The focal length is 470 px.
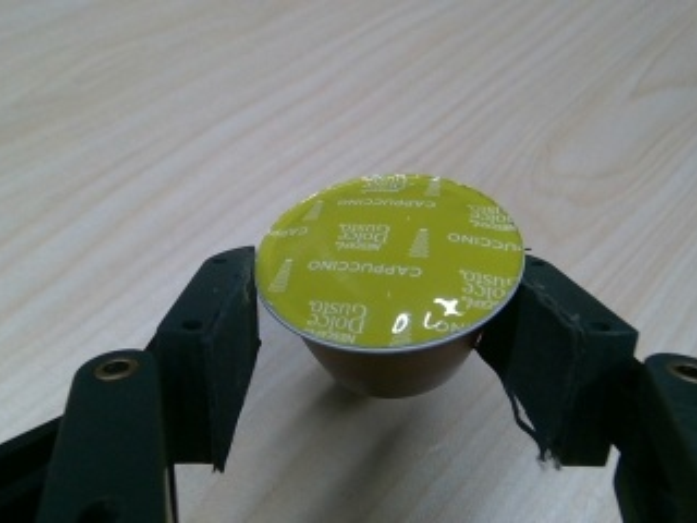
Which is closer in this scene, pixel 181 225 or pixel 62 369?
pixel 62 369

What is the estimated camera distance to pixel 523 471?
0.410ft

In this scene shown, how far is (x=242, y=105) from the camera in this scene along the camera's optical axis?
19.7cm

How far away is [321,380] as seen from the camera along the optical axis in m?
0.13

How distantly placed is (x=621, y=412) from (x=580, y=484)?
0.07m

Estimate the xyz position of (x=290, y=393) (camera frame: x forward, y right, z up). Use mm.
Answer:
(132, -16, -37)

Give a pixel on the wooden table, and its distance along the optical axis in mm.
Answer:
(90, 131), 183 mm

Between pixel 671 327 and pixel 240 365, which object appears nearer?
pixel 240 365

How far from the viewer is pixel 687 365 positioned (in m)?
0.07

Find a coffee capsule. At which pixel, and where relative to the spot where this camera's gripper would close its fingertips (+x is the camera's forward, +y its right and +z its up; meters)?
[393,280], offset (-0.029, 0.002, 0.004)

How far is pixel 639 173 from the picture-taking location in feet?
0.63

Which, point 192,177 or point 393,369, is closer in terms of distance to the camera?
point 393,369

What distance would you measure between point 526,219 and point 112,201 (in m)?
0.15

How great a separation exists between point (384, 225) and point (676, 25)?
0.875 ft

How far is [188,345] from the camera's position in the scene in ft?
0.23

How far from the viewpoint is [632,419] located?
0.229ft

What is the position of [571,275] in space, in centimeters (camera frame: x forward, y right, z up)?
(16.1, 7.5, -0.5)

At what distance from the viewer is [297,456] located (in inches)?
4.83

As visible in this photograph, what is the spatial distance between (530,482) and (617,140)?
0.491 feet
